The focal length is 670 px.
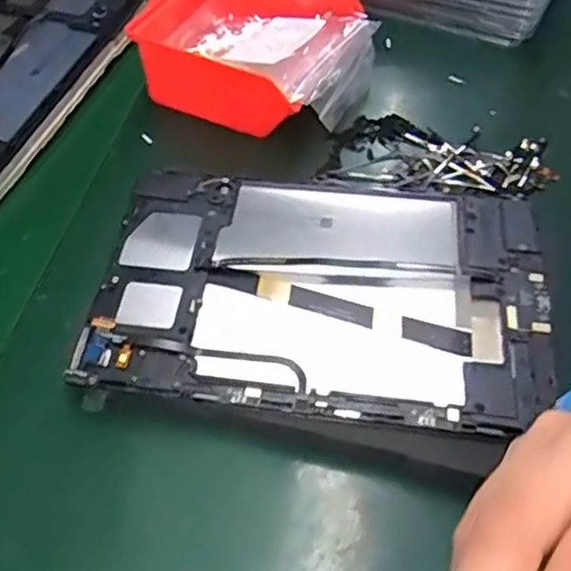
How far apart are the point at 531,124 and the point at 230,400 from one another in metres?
0.294

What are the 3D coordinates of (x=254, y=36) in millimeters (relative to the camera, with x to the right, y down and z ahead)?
(-23, -188, 491)

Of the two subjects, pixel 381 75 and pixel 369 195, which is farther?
pixel 381 75

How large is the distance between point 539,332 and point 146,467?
0.700 feet

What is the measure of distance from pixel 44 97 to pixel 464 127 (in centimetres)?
30.3

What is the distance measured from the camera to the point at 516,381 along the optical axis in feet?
1.110

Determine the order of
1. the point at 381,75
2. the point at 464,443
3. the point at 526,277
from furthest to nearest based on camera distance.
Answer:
the point at 381,75 → the point at 526,277 → the point at 464,443

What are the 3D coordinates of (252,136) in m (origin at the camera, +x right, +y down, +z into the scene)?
(-0.023, -0.106, 0.469)

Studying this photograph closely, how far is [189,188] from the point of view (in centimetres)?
41.0

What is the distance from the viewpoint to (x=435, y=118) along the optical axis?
0.472 m

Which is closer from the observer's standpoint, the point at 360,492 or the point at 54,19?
the point at 360,492

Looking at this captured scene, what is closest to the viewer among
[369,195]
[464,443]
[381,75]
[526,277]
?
[464,443]

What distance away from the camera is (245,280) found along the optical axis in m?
0.377

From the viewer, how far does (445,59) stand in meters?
0.510

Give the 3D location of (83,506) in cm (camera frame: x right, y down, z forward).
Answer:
(-10.2, 11.1, 34.7)

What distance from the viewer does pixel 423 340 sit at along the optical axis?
355mm

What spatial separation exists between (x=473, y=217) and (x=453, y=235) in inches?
0.76

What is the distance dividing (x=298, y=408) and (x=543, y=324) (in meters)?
0.134

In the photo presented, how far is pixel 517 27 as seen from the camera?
50.3cm

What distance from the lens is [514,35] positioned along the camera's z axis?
0.508 metres

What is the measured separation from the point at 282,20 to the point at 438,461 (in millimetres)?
346

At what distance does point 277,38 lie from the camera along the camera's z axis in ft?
1.571
